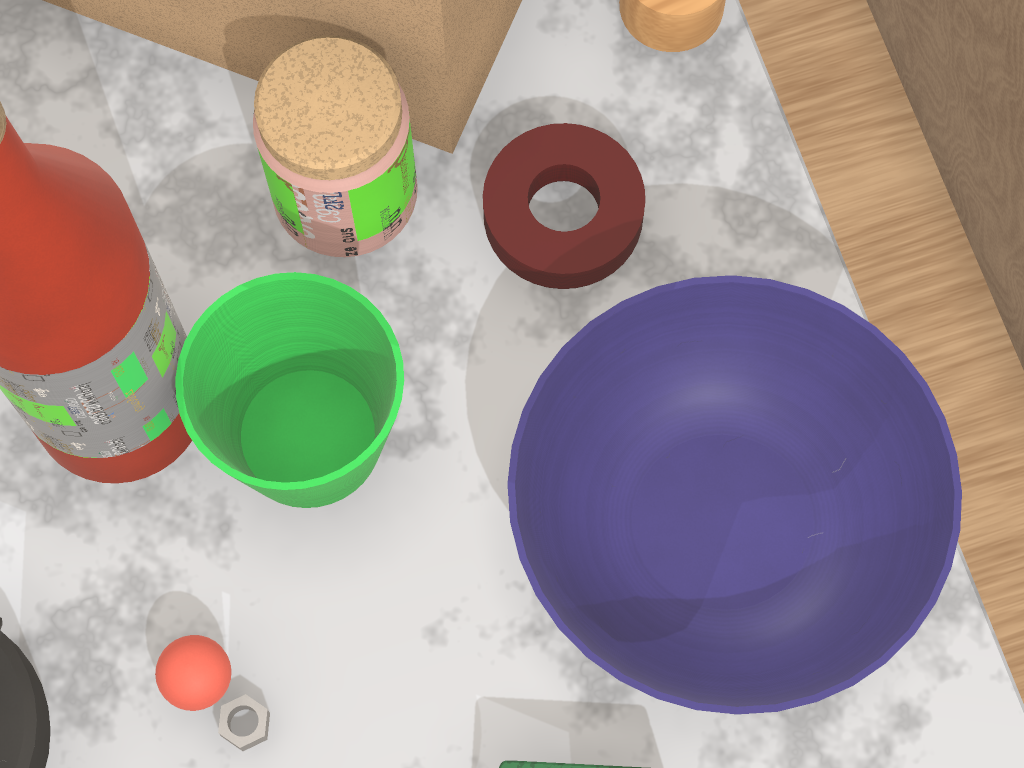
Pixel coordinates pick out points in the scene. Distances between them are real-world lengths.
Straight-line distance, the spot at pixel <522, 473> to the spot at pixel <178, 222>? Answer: 20.9cm
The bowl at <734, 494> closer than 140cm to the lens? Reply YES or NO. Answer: YES
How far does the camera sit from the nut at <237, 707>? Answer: 90.1cm
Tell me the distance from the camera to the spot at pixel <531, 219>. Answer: 95.6cm
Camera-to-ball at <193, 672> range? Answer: 88.3cm
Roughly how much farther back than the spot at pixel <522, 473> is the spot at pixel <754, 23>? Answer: 102.4cm
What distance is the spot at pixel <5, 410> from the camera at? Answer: 95.0cm
